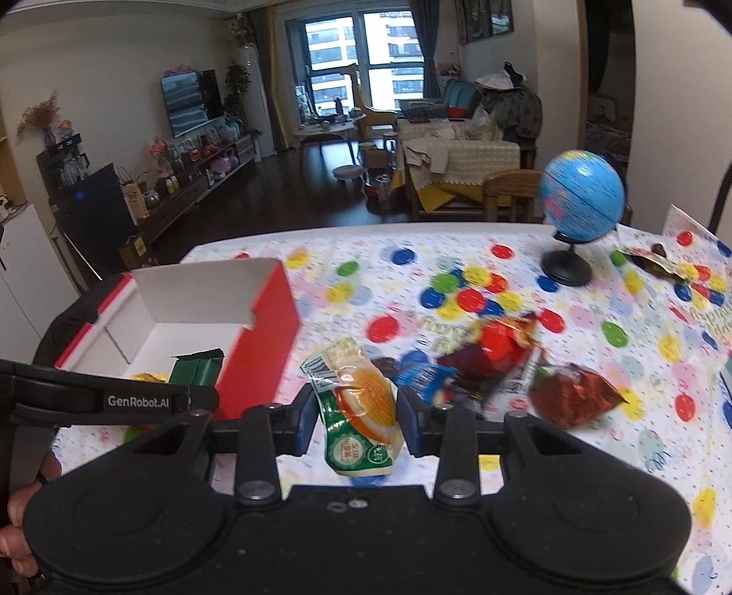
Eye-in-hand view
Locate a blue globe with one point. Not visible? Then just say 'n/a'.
(581, 202)
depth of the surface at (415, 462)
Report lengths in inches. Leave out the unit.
11.8
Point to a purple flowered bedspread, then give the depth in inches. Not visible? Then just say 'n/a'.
n/a
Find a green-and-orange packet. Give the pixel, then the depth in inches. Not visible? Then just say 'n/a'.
(362, 408), 5.1 in
